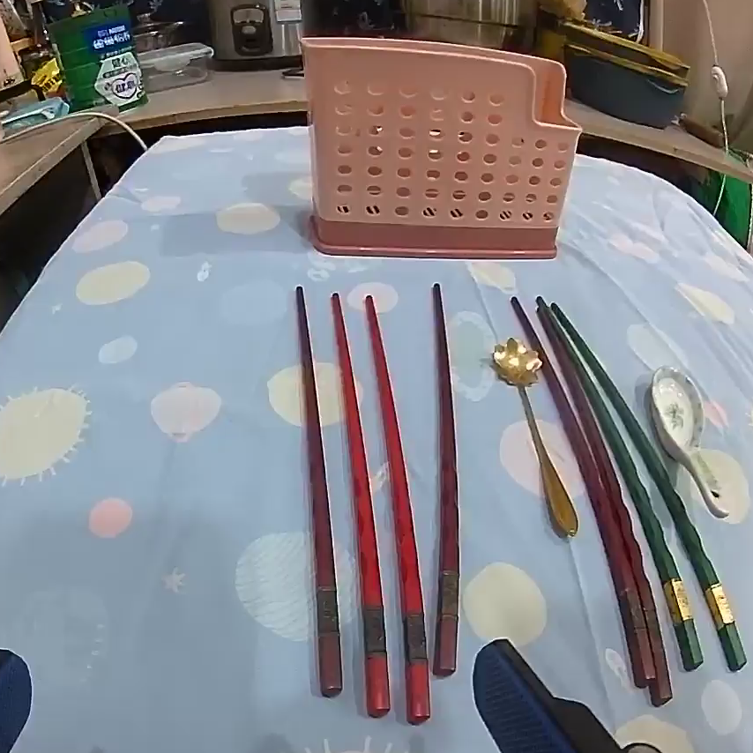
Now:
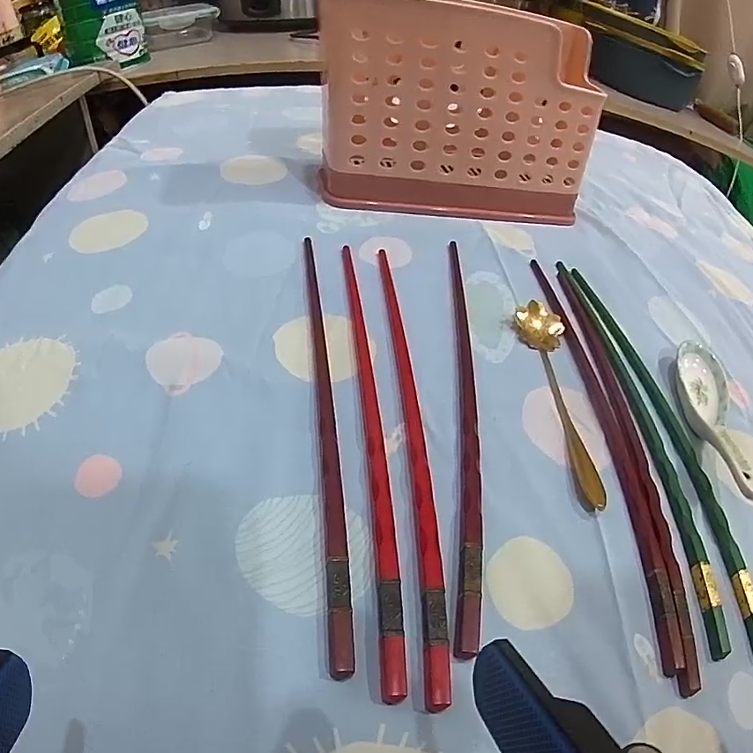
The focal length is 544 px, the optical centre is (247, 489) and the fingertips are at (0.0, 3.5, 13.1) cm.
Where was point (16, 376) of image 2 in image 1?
[31, 425]
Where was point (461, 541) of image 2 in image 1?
[440, 569]
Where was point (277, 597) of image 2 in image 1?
[274, 624]
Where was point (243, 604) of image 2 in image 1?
[243, 630]
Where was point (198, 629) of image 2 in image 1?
[203, 654]
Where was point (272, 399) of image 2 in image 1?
[267, 443]
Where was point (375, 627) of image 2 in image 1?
[361, 648]
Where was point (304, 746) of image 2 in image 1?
out of view
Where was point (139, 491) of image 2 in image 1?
[148, 531]
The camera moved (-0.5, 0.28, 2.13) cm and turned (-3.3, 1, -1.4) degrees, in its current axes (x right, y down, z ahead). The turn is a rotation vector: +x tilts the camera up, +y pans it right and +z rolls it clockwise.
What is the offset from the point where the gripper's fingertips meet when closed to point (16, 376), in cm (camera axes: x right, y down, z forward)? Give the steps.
Match in image 1: (31, 425)
Lens distortion: too large to triangulate
Depth by eye ≈ 24.7 cm
Right of the camera ≈ -11.4 cm
Down from the camera ≈ -5.5 cm
From the fingertips = (right, down, depth) − fingertips = (-11.4, -5.5, 24.7) − (0.0, 3.5, 13.1) = (-11.4, -9.0, 11.6) cm
Would closing now pinch that exact spot? no
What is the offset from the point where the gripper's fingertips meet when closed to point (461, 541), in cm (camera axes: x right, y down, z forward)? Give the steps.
Match in image 1: (440, 569)
Lens distortion: small
With the camera's turn undone = (440, 569) rotated by (3.3, -1, 1.4) degrees = (426, 541)
Parallax in x = 426 − 461 = -35 px
Pixels from centre = 426 − 247 = 179 px
Depth = (focal length × move right − pixels from centre × move ahead) ÷ parallax = (544 × (-0.5) − 179 × 2.13) ÷ (-35) = (-272 − 381.27) ÷ (-35) = -653.27 ÷ (-35) = 18.7 cm
Right of the camera ≈ 7.8 cm
Down from the camera ≈ 1.9 cm
From the fingertips = (right, down, depth) − fingertips = (7.8, 1.9, 18.7) − (0.0, 3.5, 13.1) = (7.8, -1.6, 5.6) cm
Would closing now pinch that exact spot? no
